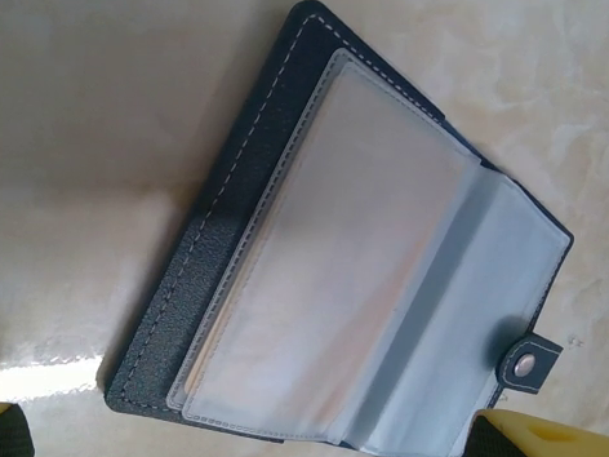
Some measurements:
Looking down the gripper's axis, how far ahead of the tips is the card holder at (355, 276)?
about 52 mm
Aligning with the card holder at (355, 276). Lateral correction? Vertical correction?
right 30 mm, up 3 mm
